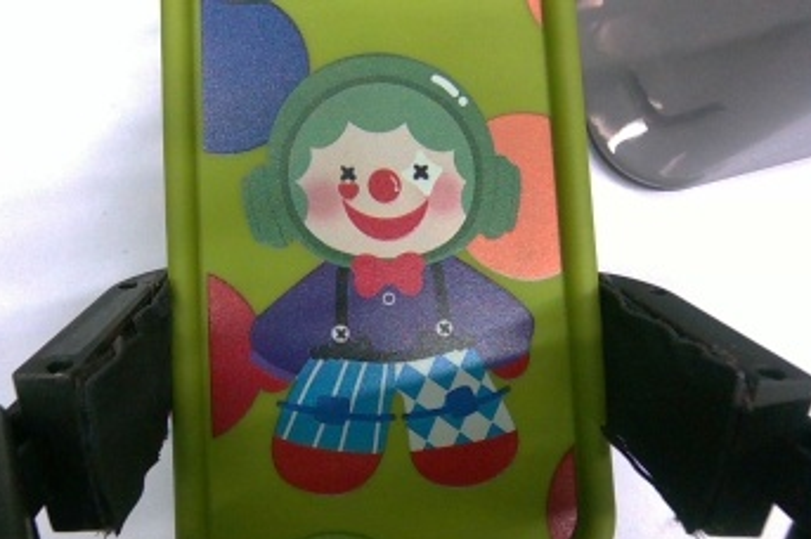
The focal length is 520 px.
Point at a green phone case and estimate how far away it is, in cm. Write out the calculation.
Position in the image: (384, 284)
Edges: (174, 288), (595, 276)
Size in the image = sqrt((595 - 174)**2 + (288 - 276)**2) = 421 px
Physical size ~ 6.9 cm
Depth = focal length * physical size / size in the image = 520 * 6.9 / 421 = 8.5 cm
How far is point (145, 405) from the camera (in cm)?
7.3
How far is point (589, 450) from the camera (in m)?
0.083
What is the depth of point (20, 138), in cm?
14.9
